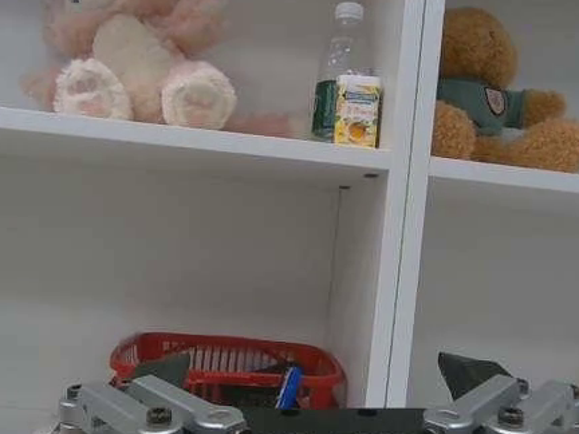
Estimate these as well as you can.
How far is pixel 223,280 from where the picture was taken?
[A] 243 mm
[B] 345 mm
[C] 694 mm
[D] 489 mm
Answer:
C
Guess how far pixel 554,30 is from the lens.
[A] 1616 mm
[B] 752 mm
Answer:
B
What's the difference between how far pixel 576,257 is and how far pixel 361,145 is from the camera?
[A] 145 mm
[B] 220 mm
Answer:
B
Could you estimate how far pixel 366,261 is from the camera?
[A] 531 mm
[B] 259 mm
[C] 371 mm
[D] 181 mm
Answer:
A
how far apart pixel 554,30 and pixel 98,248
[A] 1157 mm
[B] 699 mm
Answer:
B
